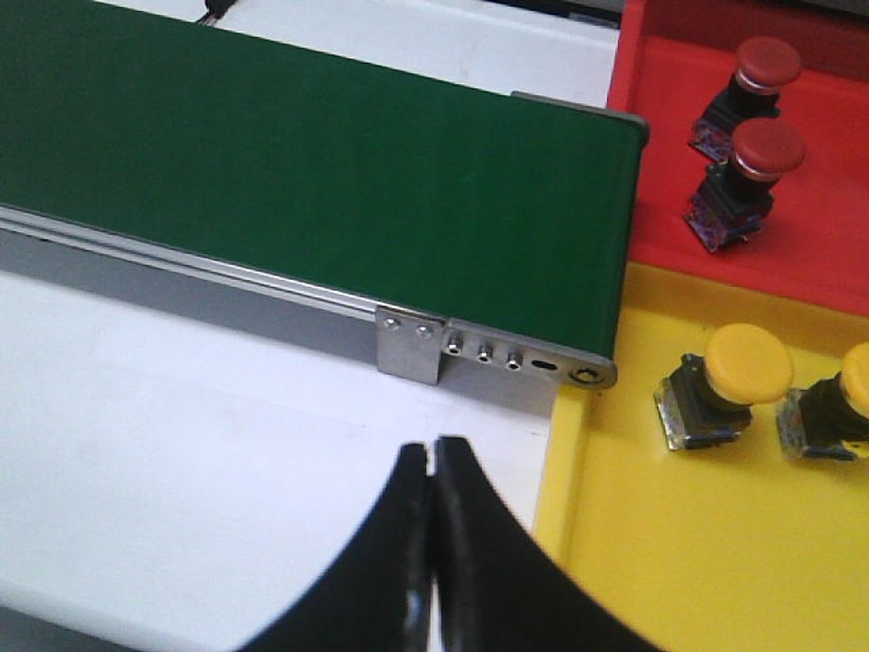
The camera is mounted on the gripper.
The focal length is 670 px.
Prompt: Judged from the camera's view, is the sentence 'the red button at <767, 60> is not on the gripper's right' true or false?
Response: false

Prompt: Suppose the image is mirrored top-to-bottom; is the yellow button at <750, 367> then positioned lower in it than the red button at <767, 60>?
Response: no

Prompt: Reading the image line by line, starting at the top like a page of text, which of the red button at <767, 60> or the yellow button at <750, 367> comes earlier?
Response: the red button

